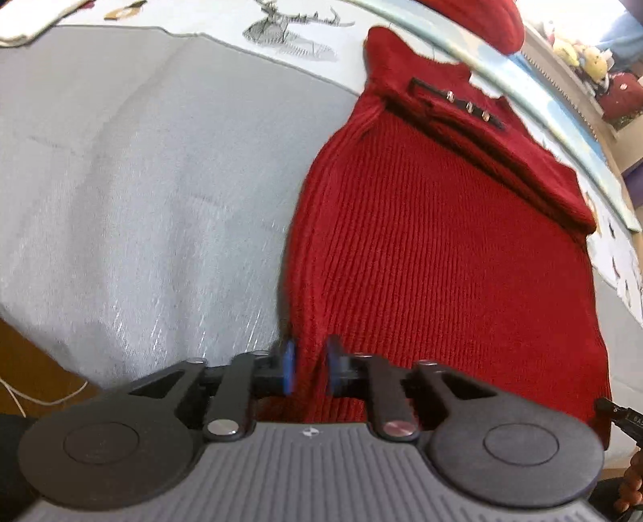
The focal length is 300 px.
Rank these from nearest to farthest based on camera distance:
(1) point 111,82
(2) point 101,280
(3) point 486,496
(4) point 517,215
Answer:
(3) point 486,496, (2) point 101,280, (1) point 111,82, (4) point 517,215

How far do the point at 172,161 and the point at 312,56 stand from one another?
226mm

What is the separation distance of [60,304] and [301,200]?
0.188 meters

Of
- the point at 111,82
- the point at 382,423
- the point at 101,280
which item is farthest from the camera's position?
the point at 111,82

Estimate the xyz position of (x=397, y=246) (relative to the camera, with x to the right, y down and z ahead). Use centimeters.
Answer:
(6.1, -1.5, 22.1)

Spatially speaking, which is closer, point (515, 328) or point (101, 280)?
point (101, 280)

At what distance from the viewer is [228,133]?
0.740ft

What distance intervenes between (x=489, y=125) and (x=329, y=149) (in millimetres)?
265

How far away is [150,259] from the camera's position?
175 mm

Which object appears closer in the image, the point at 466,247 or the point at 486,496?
the point at 486,496

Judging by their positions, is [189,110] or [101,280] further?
[189,110]

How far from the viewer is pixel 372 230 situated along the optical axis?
0.718ft

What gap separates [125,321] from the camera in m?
0.157

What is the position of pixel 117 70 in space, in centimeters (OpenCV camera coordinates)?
(-21.0, -20.6, 21.3)

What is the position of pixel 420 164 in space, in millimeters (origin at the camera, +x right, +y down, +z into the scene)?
(100, -99, 266)

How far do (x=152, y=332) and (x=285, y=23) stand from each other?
0.414m

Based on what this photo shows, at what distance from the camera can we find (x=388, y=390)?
7.8cm

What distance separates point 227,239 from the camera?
7.73 inches

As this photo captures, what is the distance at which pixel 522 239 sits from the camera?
0.943ft

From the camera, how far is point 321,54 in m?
0.310

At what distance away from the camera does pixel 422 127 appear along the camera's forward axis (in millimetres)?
290

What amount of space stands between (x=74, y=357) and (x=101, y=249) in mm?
74

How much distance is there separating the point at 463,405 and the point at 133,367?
17.3cm
